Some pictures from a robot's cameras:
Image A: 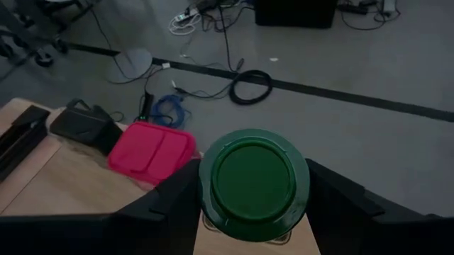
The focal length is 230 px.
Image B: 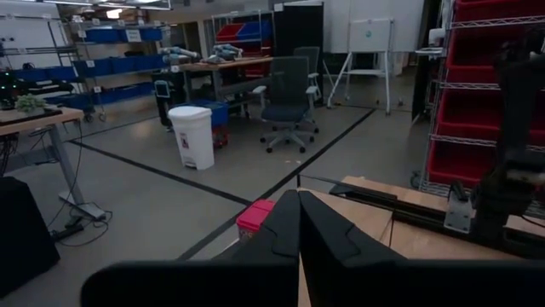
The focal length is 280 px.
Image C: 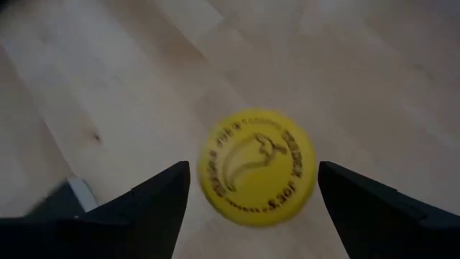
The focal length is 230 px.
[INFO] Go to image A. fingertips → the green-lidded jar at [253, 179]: 2.5 cm
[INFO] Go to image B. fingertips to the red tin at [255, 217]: 27.0 cm
